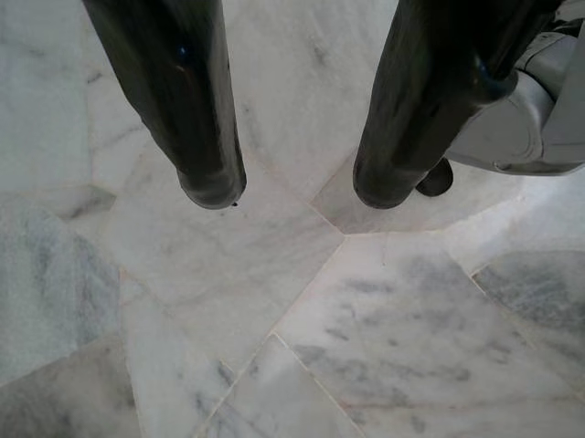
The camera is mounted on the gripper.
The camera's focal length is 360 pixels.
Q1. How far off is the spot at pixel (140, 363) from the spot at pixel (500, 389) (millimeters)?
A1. 646 mm.

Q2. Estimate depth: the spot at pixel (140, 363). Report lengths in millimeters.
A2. 688 mm.

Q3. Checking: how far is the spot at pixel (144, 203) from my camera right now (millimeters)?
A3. 678 mm.

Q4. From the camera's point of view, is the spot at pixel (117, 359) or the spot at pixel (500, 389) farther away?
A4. The spot at pixel (117, 359).

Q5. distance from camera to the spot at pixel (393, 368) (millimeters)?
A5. 620 mm.

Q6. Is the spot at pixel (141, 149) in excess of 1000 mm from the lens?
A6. No.

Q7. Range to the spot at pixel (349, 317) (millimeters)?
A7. 626 mm.

